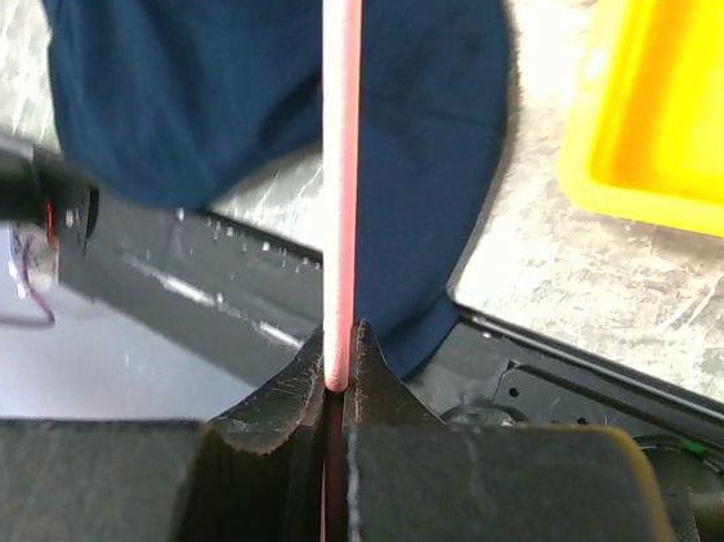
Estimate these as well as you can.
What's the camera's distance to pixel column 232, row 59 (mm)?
293 millimeters
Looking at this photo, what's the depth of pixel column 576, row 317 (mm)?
286 millimeters
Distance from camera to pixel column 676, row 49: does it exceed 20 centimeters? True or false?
true
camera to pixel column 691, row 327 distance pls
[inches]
10.2 inches
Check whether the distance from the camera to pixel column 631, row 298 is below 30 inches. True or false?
true
